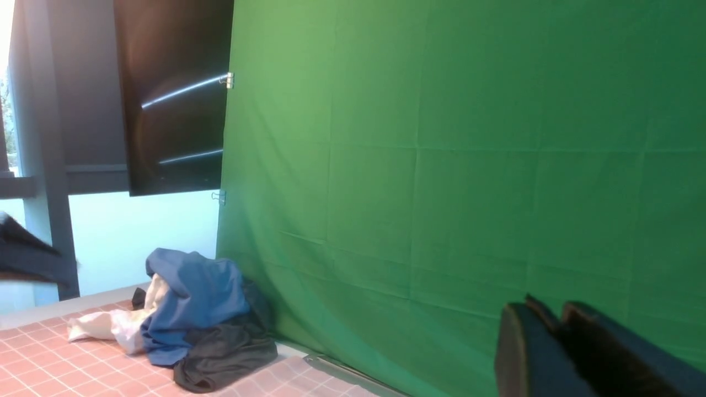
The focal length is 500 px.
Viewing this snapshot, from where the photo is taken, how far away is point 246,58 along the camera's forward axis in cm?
104.5

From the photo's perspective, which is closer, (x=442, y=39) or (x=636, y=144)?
(x=636, y=144)

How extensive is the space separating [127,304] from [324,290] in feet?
1.71

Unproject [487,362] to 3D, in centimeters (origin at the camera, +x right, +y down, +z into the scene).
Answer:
(19.3, 24.0, 77.8)

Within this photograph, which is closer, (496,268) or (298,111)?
(496,268)

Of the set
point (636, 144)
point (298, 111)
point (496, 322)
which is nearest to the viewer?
point (636, 144)

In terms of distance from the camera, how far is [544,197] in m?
0.70

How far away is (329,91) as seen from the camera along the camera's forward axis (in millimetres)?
910

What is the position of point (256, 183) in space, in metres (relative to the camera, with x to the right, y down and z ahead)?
(-0.225, -0.050, 1.051)

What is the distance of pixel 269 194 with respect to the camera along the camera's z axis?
1.03 metres

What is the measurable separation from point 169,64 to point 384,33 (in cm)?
64.7

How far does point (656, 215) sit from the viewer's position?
2.057ft

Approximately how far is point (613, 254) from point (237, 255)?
756mm

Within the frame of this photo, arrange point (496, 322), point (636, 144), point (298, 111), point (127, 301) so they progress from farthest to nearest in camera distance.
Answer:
point (127, 301) → point (298, 111) → point (496, 322) → point (636, 144)

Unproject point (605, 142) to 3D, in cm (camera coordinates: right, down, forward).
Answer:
(31.3, -8.4, 64.9)

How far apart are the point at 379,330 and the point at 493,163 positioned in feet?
1.18

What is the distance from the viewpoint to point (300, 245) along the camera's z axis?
0.99m

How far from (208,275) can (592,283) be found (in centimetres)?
69.0

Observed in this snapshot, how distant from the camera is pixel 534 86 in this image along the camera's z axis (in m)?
0.69

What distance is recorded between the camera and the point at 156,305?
3.066ft

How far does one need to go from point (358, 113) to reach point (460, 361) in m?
0.45

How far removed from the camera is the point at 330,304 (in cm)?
95.4

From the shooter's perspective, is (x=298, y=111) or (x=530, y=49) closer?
(x=530, y=49)
